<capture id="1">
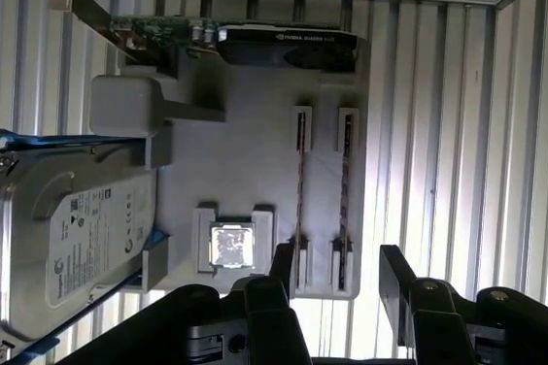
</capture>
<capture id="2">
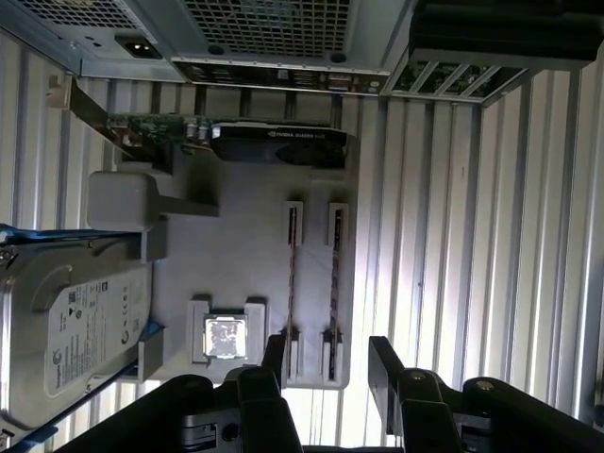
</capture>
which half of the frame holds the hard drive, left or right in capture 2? left
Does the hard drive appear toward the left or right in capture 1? left
